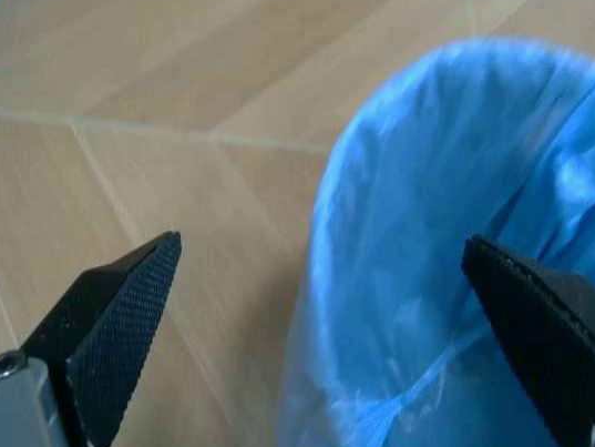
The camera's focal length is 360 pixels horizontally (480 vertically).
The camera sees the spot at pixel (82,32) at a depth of 538 mm.
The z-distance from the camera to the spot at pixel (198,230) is 418 mm.
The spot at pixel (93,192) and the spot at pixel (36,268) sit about 90 mm from each other.
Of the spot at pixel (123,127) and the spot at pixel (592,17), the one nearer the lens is the spot at pixel (123,127).
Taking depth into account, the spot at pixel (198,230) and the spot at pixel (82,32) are 328 mm apart.
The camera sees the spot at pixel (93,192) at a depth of 433 mm.
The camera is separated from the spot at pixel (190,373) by 355 mm.
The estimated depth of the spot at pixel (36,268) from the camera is 391 mm.
